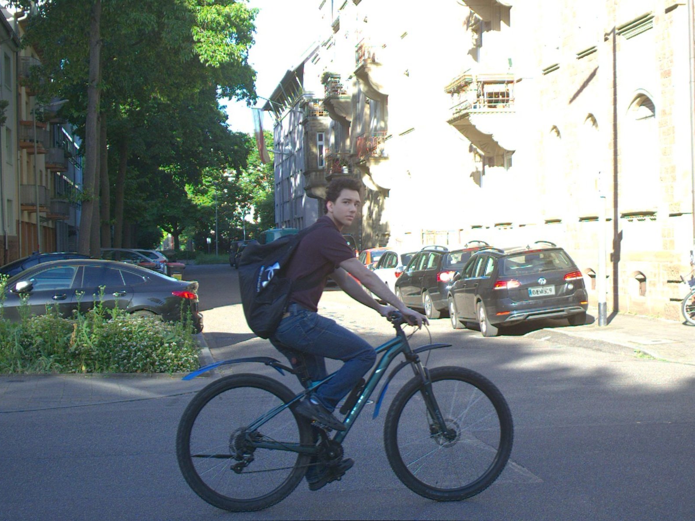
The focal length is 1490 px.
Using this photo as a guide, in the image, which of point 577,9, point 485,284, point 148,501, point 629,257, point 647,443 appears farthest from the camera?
point 577,9

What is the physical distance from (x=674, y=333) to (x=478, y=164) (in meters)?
21.3

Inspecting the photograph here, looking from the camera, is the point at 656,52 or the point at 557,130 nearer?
the point at 656,52

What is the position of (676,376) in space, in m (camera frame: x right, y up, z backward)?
(3.60, -1.26, -16.26)

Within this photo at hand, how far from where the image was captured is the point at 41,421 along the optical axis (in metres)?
12.7

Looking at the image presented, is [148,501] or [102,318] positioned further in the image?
[102,318]

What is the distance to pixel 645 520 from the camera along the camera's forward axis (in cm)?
786

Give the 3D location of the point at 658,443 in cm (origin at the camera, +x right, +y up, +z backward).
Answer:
(218, -128, -1045)

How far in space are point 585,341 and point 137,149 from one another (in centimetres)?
5250

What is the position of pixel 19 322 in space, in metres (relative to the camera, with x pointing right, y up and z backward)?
(-4.12, -0.78, -18.69)

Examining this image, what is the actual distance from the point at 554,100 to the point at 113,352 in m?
18.7

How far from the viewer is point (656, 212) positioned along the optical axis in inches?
1036

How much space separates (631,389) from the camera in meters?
14.3

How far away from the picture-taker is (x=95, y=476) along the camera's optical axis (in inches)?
372

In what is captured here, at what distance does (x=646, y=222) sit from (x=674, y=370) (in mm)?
10539

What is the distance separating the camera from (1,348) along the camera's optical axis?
59.9 ft

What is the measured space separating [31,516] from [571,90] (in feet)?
86.4

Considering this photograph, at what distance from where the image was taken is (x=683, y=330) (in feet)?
75.5

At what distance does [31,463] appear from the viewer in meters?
10.1

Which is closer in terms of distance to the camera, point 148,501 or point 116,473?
point 148,501

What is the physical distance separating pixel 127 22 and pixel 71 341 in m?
26.7

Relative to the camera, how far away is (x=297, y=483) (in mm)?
8128

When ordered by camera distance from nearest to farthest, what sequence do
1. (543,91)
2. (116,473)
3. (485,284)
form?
(116,473), (485,284), (543,91)
